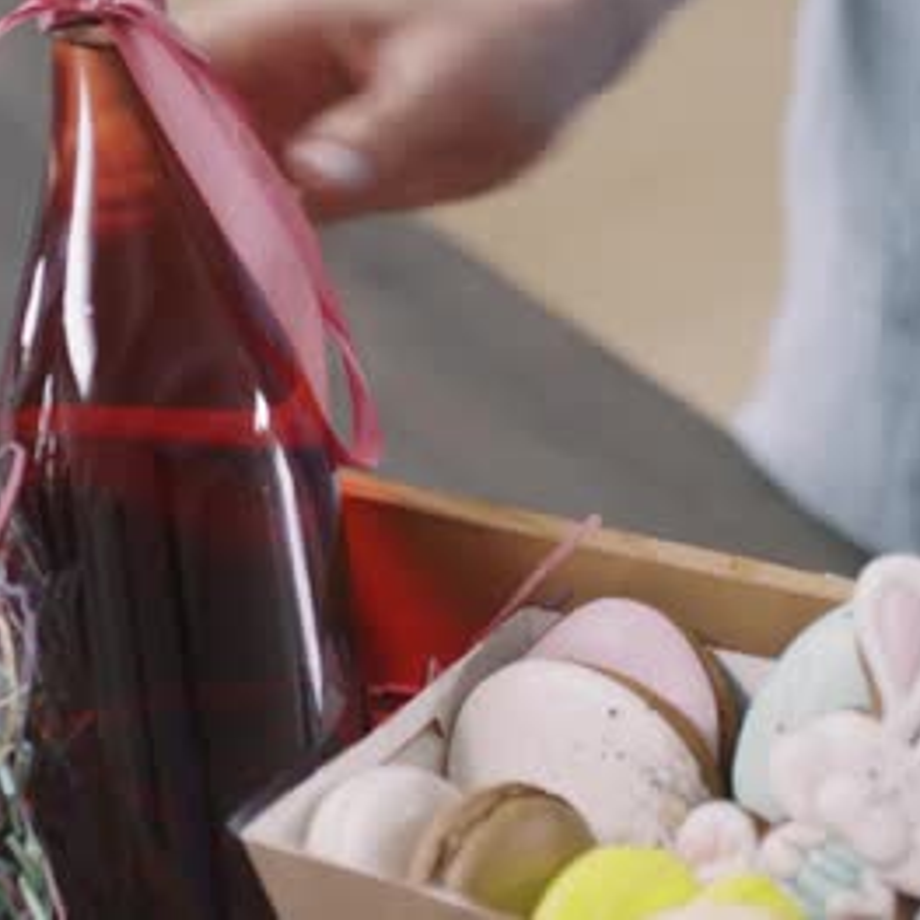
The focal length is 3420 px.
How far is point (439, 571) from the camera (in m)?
0.87
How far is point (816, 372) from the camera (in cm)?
135.2
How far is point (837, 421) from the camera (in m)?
1.31
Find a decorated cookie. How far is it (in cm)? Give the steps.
Location: (582, 746)
Endpoints: (463, 704), (711, 792)
Apparent span = sqrt((711 - 463)^2 + (792 - 704)^2) = 263 px
Actual span: about 6.0 cm
Distance = focal length * actual span / apparent span = 3420 * 6.0 / 263 = 78.0 cm
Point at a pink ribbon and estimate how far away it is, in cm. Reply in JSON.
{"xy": [180, 120], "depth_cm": 84.2}
